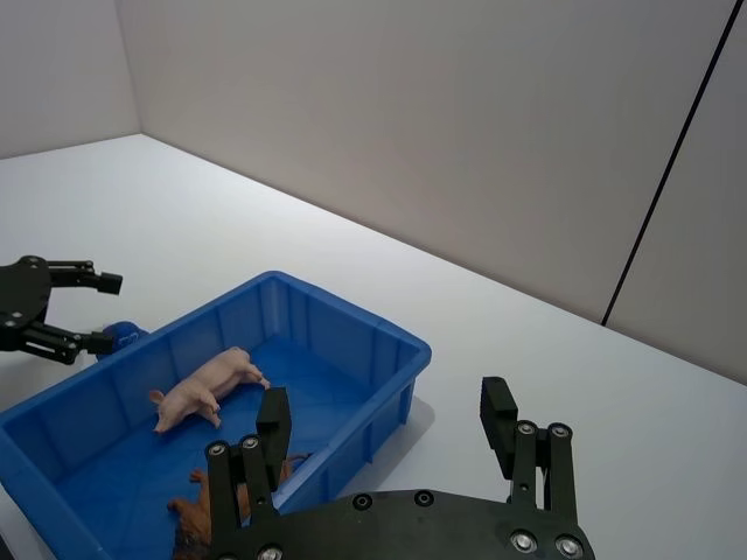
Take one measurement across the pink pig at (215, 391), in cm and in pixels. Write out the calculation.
Physical span ≈ 8.5 cm
Opposite edges: (157, 423), (257, 369)
Apparent span = sqrt((257 - 157)^2 + (423 - 369)^2) = 114 px
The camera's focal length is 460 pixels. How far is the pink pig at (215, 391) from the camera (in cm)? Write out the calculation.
Depth = focal length * physical span / apparent span = 460 * 8.5 / 114 = 34.3 cm
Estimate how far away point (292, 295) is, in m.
0.419
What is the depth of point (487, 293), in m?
0.541
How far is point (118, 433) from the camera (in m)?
0.343
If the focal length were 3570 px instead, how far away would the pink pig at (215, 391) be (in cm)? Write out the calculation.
Depth = focal length * physical span / apparent span = 3570 * 8.5 / 114 = 266.2 cm
